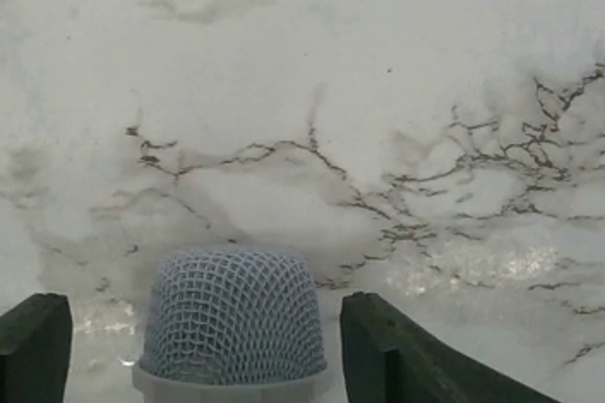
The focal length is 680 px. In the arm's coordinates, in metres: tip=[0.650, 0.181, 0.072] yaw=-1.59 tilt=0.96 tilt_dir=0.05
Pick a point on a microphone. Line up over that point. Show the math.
Microphone: at (230, 372)
Going straight down, the gripper lands at: (206, 310)
Error right in the image ≈ 0.005 m
Error up in the image ≈ -0.014 m
Image right, in the arm's axes = (cos(yaw), sin(yaw)) = (cos(-1.59), sin(-1.59)) = (-0.019, -1.000)
Image up, in the arm's axes = (-sin(yaw), cos(yaw)) = (1.000, -0.019)
Move = error right × image right + error up × image up = 0.005 × (-0.019, -1.000) + (-0.014) × (1.000, -0.019) = (-0.014, -0.005) m
New position = tip + move = (0.650, 0.181) + (-0.014, -0.005) = (0.636, 0.176) m
Length of the move = √((-0.014)² + (-0.005)²) = 0.015 m
Lined up before the move (within 0.02 m)? 0.015 < 0.02, so yes
